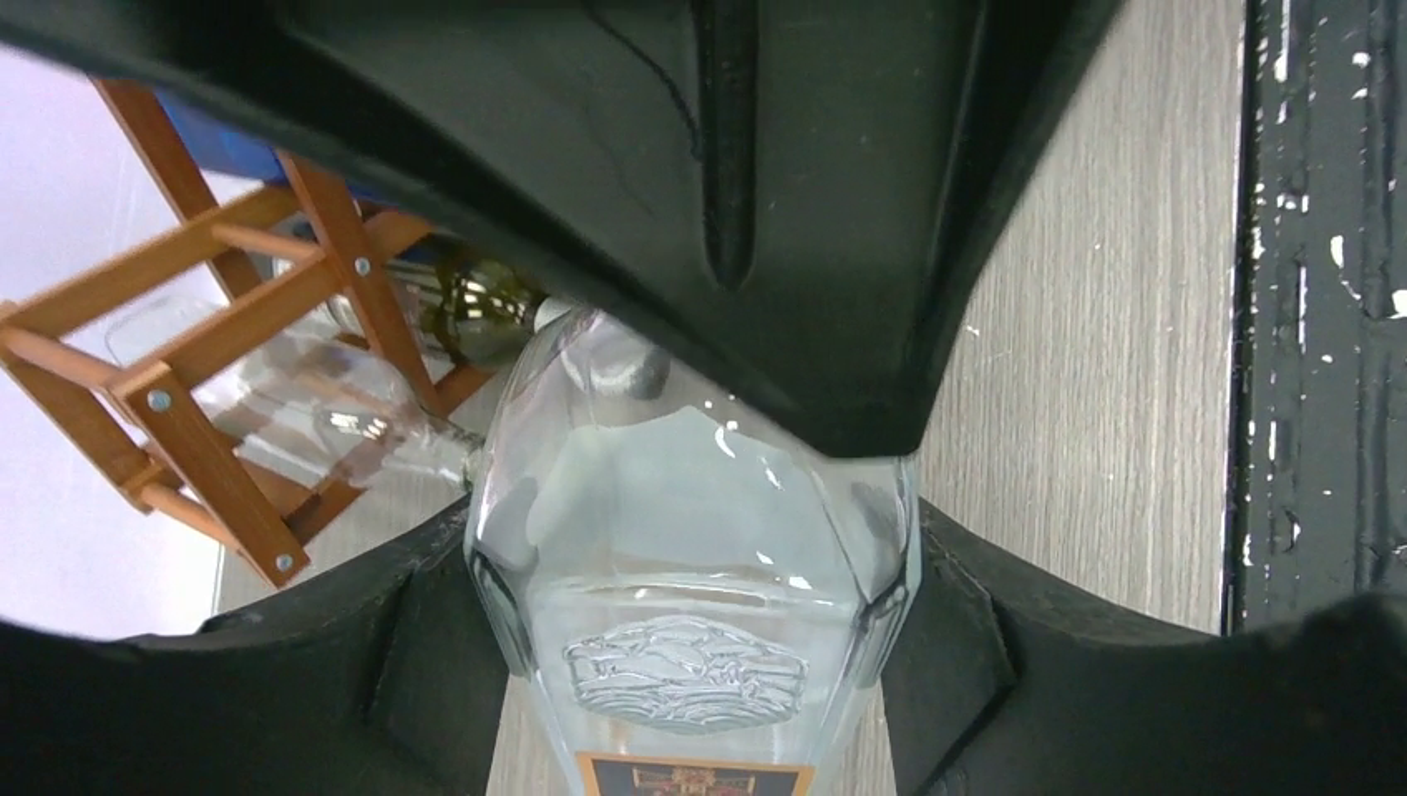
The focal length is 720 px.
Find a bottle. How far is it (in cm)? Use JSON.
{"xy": [691, 554], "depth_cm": 9.2}
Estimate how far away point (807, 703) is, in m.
0.104
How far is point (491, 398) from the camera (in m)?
0.505
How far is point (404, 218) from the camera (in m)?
0.362
